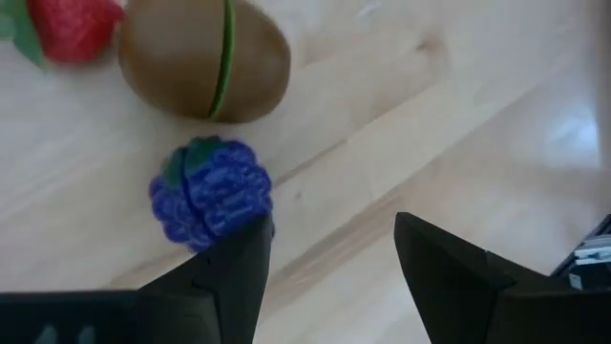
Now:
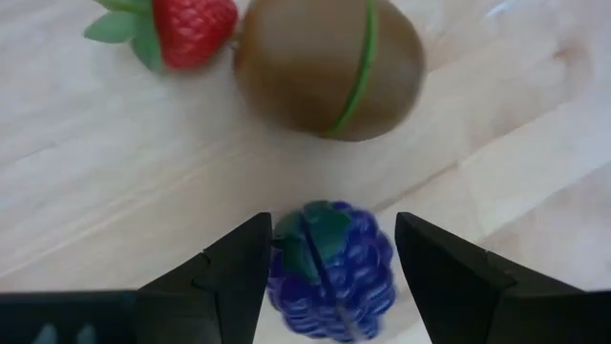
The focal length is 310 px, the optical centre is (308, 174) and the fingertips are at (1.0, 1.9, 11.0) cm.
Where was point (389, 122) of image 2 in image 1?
[265, 106]
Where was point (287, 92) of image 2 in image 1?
[167, 83]
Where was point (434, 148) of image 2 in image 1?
[323, 128]
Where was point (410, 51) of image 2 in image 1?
[272, 46]
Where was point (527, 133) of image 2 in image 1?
[401, 112]
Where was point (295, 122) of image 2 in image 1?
[179, 109]
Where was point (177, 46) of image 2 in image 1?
[58, 44]
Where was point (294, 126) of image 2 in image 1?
[180, 112]
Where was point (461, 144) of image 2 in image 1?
[346, 124]
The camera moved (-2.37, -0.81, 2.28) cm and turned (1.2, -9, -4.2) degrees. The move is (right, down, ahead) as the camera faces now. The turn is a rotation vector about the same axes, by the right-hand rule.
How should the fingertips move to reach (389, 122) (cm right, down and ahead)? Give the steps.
Match in image 1: (265, 106)
Lens distortion: small
Without the rotation = (265, 106) rotated by (-1.2, 9, 4.2) degrees = (319, 112)
Parallax in x = 319 − 389 = -70 px
Pixels from centre = 319 − 308 = 11 px
Depth = (focal length × move right − pixels from centre × move ahead) ÷ parallax = (310 × (-2.37) − 11 × 2.28) ÷ (-70) = (-734.7 − 25.08) ÷ (-70) = -759.78 ÷ (-70) = 10.9 cm
Right of the camera = (x − centre x) × depth ÷ focal length = (389 − 308) × 10.9 ÷ 310 = 2.8 cm
Down from the camera = (y − centre y) × depth ÷ focal length = (122 − 174) × 10.9 ÷ 310 = -1.8 cm
Offset = (right, down, depth) − fingertips = (2.8, -1.8, 10.9) − (1.0, 1.9, 11.0) = (1.8, -3.7, -0.1) cm
Would the fingertips close on that exact spot? no
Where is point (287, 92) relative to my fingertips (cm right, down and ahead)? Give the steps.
Match in image 1: (167, 83)
Lens distortion: small
Without the rotation = (167, 83) rotated by (-1.2, 9, 4.2) degrees = (229, 87)
Parallax in x = 229 − 287 = -58 px
Pixels from centre = 229 − 308 = -79 px
Depth = (focal length × move right − pixels from centre × move ahead) ÷ parallax = (310 × (-2.37) − (-79) × 2.28) ÷ (-58) = (-734.7 − (-180.12)) ÷ (-58) = -554.58 ÷ (-58) = 9.6 cm
Right of the camera = (x − centre x) × depth ÷ focal length = (287 − 308) × 9.6 ÷ 310 = -0.7 cm
Down from the camera = (y − centre y) × depth ÷ focal length = (92 − 174) × 9.6 ÷ 310 = -2.5 cm
Offset = (right, down, depth) − fingertips = (-0.7, -2.5, 9.6) − (1.0, 1.9, 11.0) = (-1.7, -4.4, -1.4) cm
Would the fingertips close on that exact spot? no
